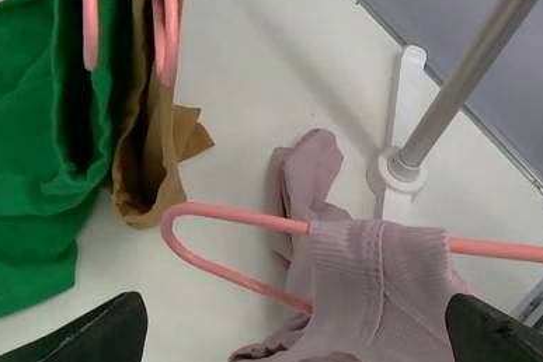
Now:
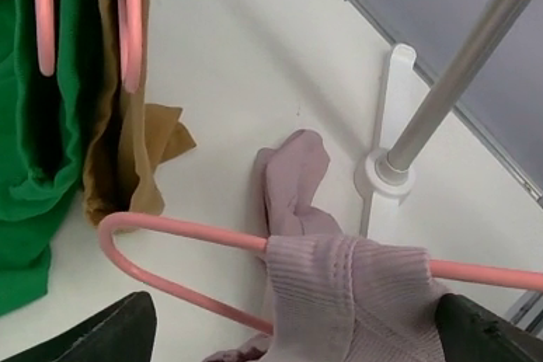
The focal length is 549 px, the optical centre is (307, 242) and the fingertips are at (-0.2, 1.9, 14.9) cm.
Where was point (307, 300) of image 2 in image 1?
[344, 276]
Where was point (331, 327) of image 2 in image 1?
[364, 302]
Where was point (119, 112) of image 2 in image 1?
[147, 110]
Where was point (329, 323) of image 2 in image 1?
[361, 298]
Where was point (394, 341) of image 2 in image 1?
[419, 317]
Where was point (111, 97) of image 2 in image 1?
[139, 95]
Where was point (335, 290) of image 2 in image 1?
[368, 266]
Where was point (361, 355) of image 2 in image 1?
[390, 328]
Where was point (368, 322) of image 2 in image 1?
[395, 296]
